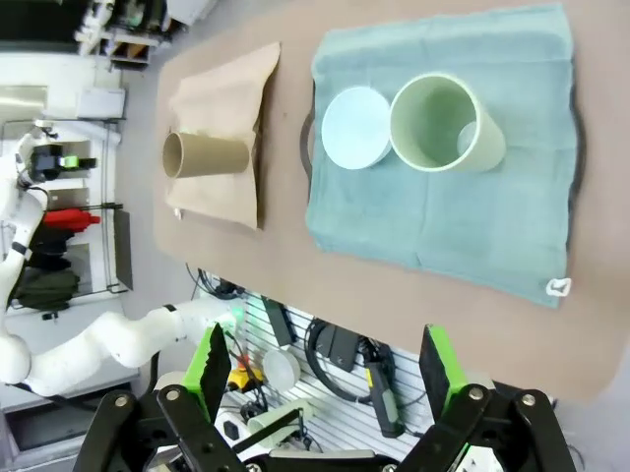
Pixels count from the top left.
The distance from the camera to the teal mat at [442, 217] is 44.3 centimetres.
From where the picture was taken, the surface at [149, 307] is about 337.0 centimetres away.
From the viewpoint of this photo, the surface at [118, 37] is 228.5 centimetres away.
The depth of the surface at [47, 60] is 256.8 centimetres.
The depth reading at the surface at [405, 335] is 51.2 centimetres.
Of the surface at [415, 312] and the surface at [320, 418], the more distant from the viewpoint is the surface at [320, 418].
